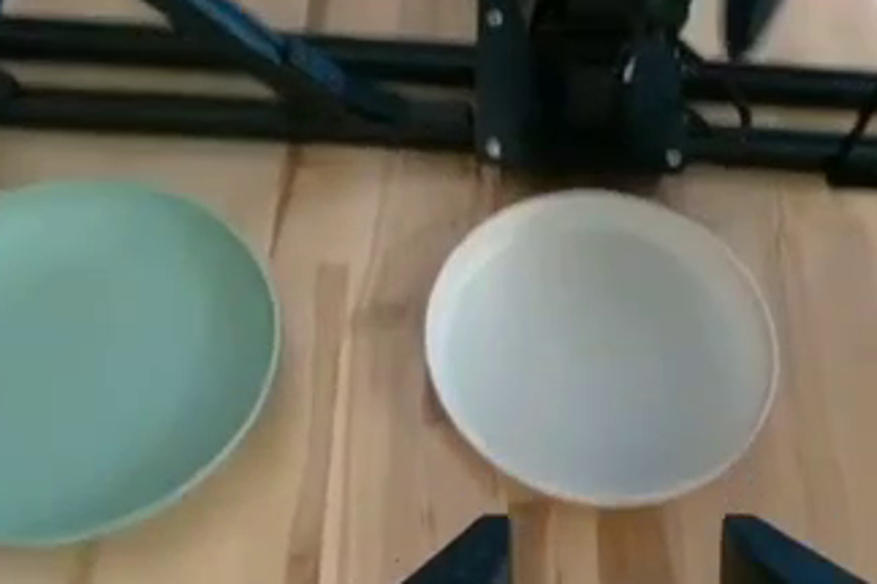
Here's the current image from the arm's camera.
To drop the white plate at x=598, y=319 out of the shot soonest, which way should the camera pan, left or right?
=> left
A crop window starts centred on the image; to bring it closer to the green plate at x=55, y=354, should it slide left or right?
=> left
To drag the white plate at x=598, y=319 away from the centre of the photo, which way should it be pulled, left or right?
=> right
Of the right or left border of the picture, which does the green plate at x=55, y=354 sit away from?
=> right
